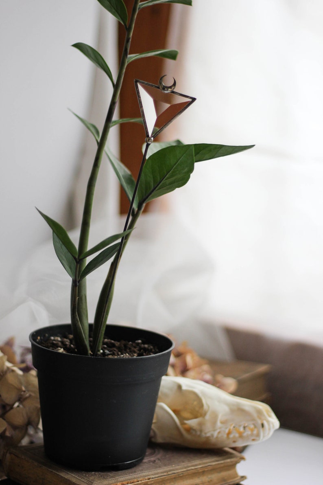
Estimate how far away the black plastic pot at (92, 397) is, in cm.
89.7
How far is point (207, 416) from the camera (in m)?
0.973
